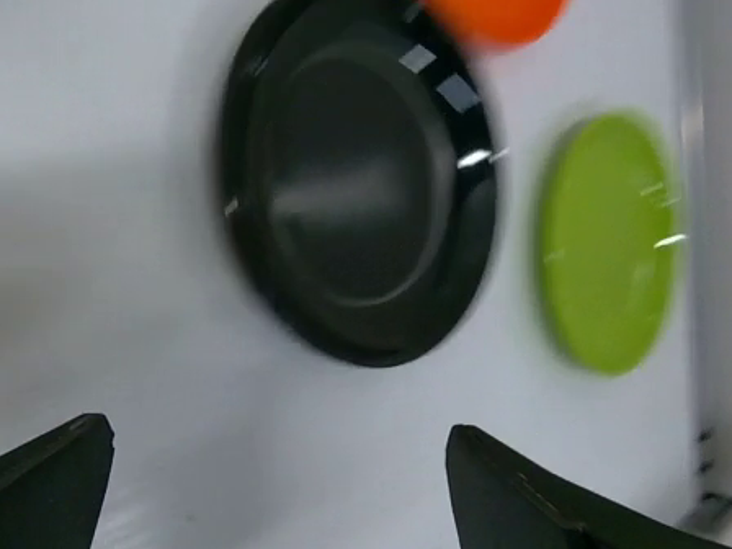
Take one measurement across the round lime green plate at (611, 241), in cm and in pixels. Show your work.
Actual span ≈ 14.5 cm
Edges: (604, 371), (617, 113)
Apparent span = √((617 − 604)² + (371 − 113)²) = 258 px
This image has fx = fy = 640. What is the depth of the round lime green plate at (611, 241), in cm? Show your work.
Depth = focal length × actual span / apparent span = 640 × 14.5 / 258 = 36.0 cm
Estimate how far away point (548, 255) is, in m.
0.33
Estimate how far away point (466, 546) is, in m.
0.13
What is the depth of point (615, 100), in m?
0.37
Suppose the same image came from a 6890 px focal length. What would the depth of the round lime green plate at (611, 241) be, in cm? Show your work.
Depth = focal length × actual span / apparent span = 6890 × 14.5 / 258 = 387.2 cm
